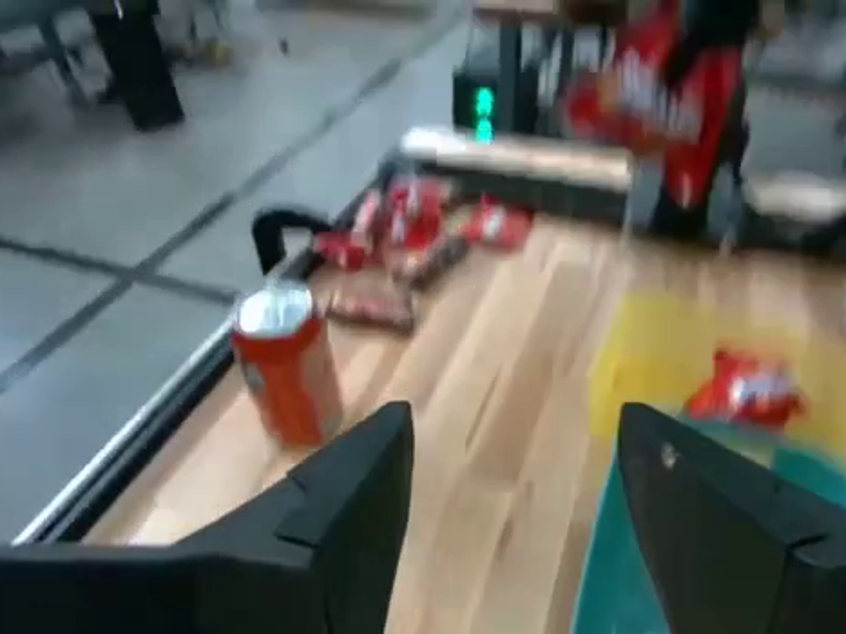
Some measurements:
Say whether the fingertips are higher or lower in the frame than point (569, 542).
Higher.
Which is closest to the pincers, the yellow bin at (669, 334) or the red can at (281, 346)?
The red can.
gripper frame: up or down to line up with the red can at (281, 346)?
Down.
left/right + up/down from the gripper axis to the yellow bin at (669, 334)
Right 16.0 cm, then down 11.8 cm.
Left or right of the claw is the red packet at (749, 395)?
Right.
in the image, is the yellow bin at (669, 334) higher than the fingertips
Yes.
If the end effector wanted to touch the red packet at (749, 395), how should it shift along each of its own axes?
Right 20.2 cm, then down 14.3 cm, then forward 30.7 cm.
